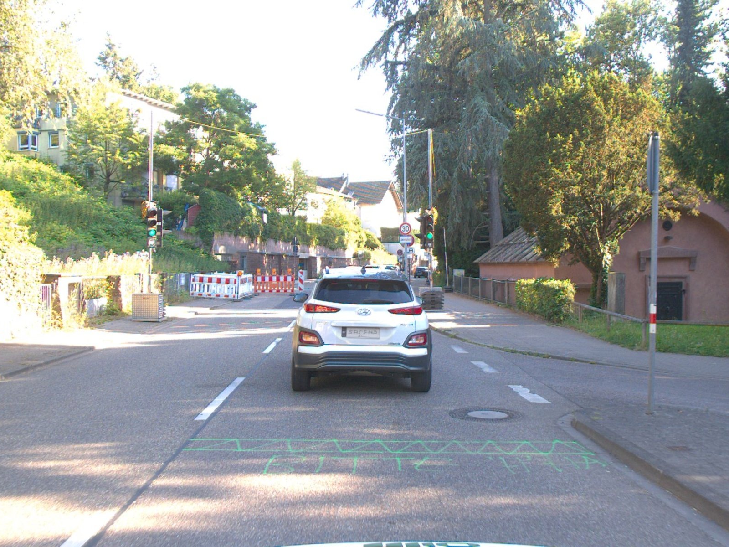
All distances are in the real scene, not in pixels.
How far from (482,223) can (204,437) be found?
38.7 meters

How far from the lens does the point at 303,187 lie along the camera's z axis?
7838cm

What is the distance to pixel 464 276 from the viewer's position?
37.0 meters

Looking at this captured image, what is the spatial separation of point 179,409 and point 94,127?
170ft

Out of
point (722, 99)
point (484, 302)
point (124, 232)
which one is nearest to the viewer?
point (722, 99)

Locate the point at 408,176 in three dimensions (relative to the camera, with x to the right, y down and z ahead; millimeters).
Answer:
(2285, -4826, 38171)

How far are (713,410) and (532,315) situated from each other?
14405 mm

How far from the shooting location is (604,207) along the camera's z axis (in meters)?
21.6

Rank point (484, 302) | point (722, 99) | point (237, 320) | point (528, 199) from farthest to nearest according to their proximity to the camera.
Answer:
1. point (484, 302)
2. point (237, 320)
3. point (528, 199)
4. point (722, 99)

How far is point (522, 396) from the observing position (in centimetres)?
922

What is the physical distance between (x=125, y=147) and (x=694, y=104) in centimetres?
4793

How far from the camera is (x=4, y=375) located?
11246 mm

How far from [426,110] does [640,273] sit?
57.7ft

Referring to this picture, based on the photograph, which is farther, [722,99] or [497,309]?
[497,309]

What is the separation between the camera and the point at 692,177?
15.5 m

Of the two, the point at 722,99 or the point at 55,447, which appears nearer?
the point at 55,447

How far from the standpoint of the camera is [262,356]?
13338 millimetres

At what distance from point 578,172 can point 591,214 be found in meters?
2.21

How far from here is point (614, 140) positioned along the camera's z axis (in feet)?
62.9

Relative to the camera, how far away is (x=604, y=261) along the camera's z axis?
21.6m

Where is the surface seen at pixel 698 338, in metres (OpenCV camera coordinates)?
(7.07, 1.30, 15.41)

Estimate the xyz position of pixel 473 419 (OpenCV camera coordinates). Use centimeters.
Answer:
(117, 150, 788)

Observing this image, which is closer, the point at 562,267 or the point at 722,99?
the point at 722,99
